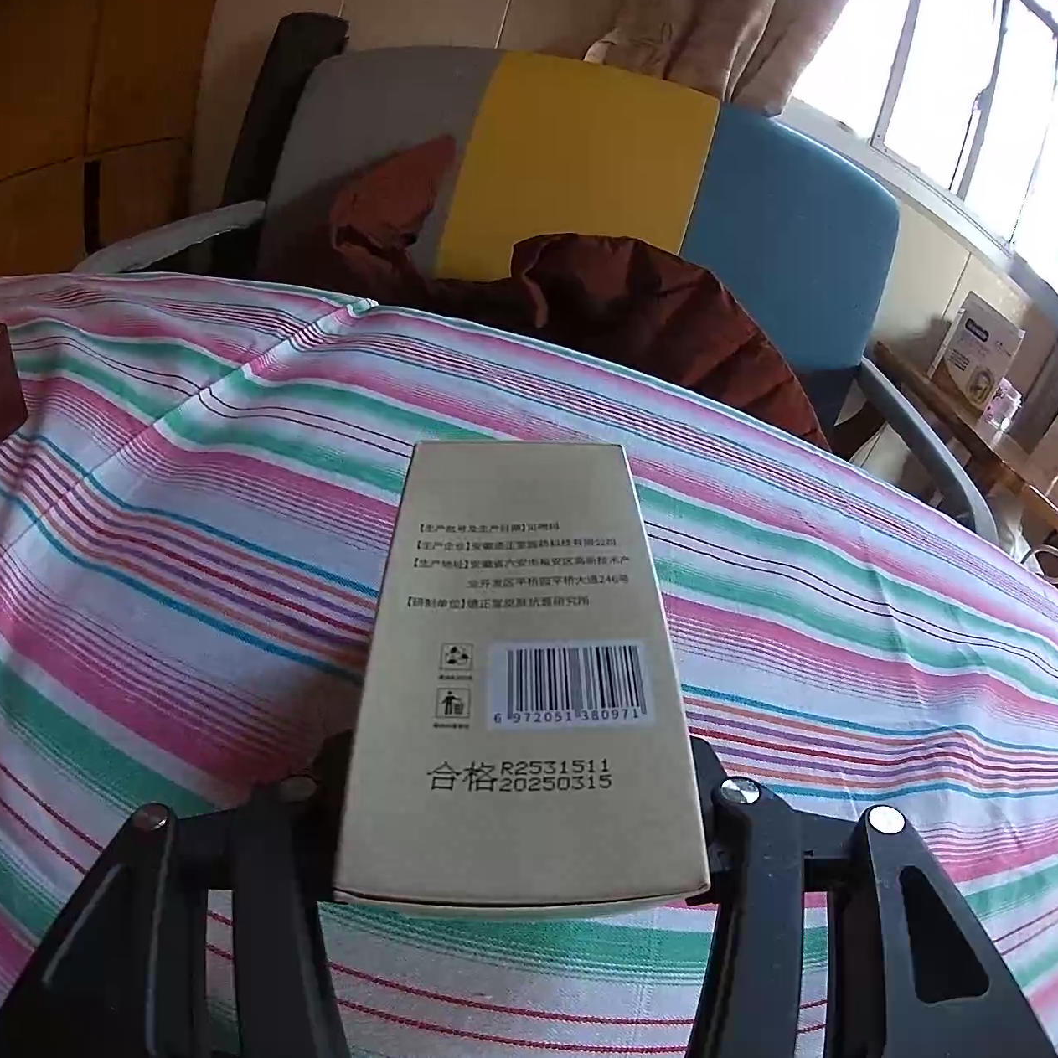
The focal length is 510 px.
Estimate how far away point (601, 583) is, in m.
0.087
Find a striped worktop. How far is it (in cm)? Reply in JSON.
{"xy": [895, 639], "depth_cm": 19.8}
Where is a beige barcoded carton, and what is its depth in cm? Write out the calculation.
Pixel: (521, 682)
Edges: (365, 675), (677, 680)
Span in the image = sqrt((677 - 365)^2 + (680 - 675)^2) = 312 px
True span: about 4.8 cm
Distance from the camera = focal length * true span / span in the image = 510 * 4.8 / 312 = 7.8 cm
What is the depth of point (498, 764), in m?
0.067
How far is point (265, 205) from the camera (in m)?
0.725
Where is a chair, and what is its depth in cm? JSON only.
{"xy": [777, 222], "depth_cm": 62.2}
